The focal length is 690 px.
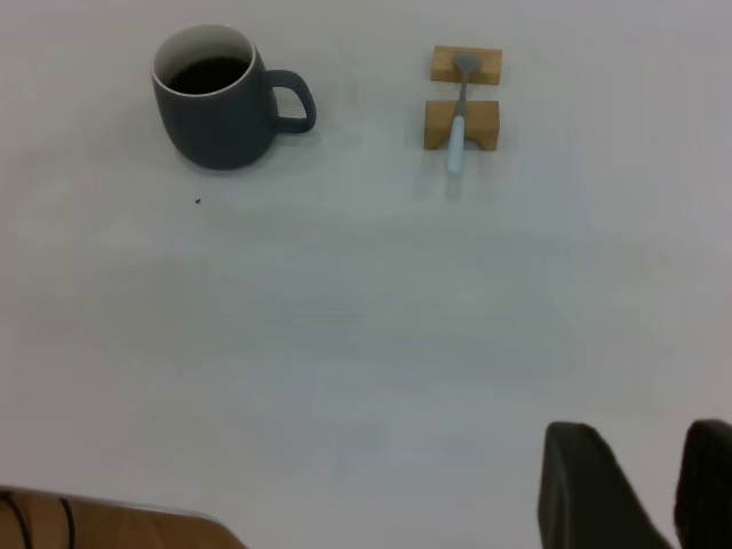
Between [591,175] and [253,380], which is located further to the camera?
[591,175]

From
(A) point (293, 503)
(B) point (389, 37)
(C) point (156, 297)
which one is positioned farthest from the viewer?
(B) point (389, 37)

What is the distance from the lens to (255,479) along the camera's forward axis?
17.97 inches

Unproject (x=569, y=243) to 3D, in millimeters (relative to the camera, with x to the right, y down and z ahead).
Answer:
(161, -29, 537)

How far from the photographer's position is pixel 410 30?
657 millimetres

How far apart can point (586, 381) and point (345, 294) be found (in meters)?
0.181

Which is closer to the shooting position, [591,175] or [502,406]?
[502,406]

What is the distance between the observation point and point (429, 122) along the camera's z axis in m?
0.566

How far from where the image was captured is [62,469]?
1.522ft

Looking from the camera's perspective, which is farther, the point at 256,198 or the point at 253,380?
the point at 256,198

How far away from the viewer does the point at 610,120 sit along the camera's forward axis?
59.5 cm

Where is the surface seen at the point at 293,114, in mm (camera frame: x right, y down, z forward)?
(-58, -146, 610)

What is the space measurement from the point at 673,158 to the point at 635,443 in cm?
24.8

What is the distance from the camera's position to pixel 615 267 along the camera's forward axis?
1.724ft

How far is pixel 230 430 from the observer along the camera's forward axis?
473 mm

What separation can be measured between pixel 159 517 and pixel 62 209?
0.266 meters

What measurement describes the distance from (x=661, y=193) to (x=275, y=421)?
1.147ft

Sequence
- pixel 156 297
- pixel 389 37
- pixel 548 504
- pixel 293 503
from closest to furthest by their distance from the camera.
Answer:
pixel 548 504 < pixel 293 503 < pixel 156 297 < pixel 389 37

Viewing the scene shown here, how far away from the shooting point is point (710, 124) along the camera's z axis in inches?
23.22

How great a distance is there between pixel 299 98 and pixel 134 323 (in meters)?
0.248

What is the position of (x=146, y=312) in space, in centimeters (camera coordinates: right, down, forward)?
(-15.8, 2.4, 51.9)

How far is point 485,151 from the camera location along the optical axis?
58.3cm

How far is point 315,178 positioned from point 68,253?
0.203 meters
